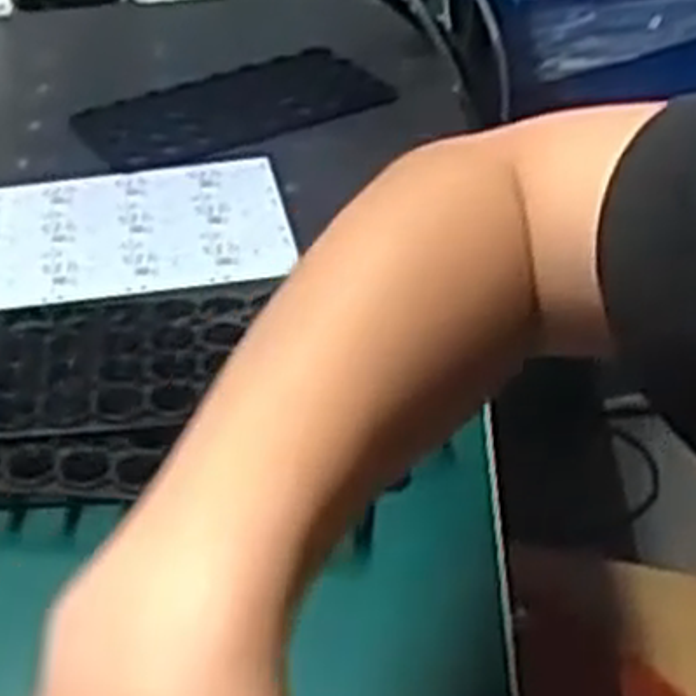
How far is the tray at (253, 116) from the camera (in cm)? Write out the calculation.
Endpoints: (90, 149), (369, 71)
Actual span ≈ 19.0 cm
Span in pixels = √((369 - 90)² + (149 - 71)²) = 290 px
Focal length ≈ 1400 px
Depth = focal length · actual span / span in pixels = 1400 · 19.0 / 290 = 91.7 cm
